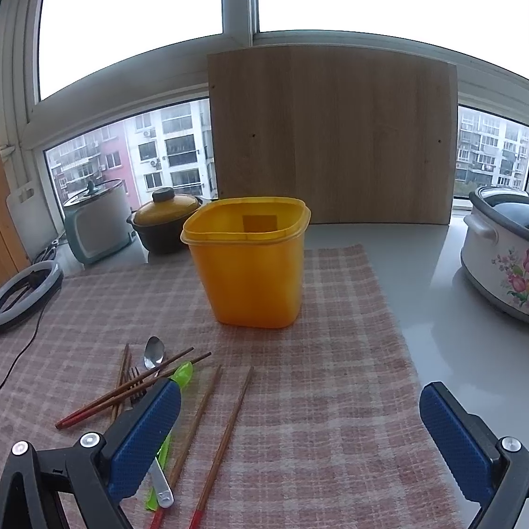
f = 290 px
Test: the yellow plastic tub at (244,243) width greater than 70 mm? yes
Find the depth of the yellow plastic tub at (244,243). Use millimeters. 285 mm
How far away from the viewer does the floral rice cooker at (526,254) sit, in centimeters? 29.6 cm
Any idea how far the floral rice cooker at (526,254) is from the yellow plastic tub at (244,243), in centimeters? 36.0 cm
